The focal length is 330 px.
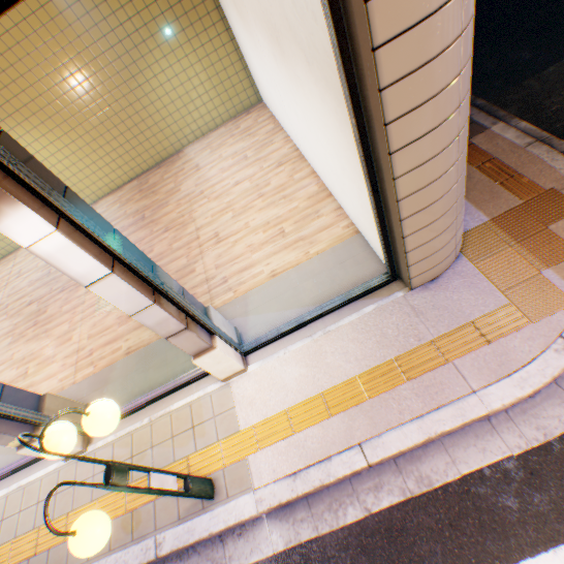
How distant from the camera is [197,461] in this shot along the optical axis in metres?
4.33

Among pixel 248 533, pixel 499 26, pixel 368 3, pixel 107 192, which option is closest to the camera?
pixel 368 3

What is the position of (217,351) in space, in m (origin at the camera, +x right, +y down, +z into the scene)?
(-0.83, 0.90, 4.23)

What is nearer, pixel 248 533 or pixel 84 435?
pixel 248 533

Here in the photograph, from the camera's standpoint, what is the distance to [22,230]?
7.92 ft

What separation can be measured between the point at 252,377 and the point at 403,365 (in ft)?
6.70

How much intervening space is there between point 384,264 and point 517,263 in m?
1.57

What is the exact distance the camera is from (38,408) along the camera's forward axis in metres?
4.75

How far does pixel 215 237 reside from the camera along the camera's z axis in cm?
684

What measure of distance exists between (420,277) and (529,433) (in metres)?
1.98

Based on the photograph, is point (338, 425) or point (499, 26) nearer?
point (338, 425)

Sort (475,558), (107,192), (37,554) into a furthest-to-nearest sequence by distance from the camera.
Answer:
(107,192) → (37,554) → (475,558)

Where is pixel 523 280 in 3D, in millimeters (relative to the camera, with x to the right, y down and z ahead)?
(2909, -20, 4050)

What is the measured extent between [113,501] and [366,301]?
4.44m

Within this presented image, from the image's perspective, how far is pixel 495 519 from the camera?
317 cm

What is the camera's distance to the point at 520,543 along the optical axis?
302 centimetres

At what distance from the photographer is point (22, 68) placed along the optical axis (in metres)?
7.31

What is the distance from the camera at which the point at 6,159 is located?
89.0 inches

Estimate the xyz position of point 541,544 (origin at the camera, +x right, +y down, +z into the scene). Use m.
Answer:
(2.30, 2.33, 2.97)

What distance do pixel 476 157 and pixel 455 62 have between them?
340 centimetres

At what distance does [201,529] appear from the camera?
3.87m

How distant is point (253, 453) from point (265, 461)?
0.19 metres

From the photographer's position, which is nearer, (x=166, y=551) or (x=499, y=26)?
(x=166, y=551)
